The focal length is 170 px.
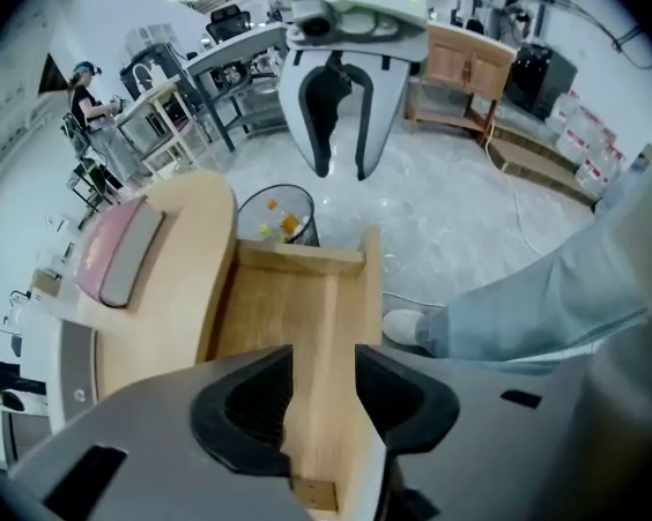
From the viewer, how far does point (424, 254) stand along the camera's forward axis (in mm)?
626

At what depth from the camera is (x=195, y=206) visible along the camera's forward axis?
224mm

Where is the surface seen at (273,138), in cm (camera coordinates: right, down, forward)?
(-43.2, -102.2, 124.7)

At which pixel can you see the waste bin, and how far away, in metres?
[275,216], 0.562 metres

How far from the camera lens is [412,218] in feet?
2.319

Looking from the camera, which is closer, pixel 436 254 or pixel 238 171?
pixel 436 254

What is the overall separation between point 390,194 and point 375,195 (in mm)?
74

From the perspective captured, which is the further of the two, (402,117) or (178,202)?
(402,117)

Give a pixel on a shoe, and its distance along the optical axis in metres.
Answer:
(405, 327), 0.485 metres

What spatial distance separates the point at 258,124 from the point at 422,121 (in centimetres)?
146.7

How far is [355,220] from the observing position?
2.430 ft

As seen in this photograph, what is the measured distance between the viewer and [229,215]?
202 mm

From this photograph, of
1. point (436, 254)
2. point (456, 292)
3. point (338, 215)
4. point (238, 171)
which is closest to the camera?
point (456, 292)

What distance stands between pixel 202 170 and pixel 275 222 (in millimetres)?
312

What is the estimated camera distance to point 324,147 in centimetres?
14.2

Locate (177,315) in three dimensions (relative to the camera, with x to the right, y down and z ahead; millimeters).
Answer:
(-161, 60, 150)

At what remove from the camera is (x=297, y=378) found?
21.8 centimetres

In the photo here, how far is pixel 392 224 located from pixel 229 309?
66.9cm

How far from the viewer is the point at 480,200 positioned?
2.318 ft
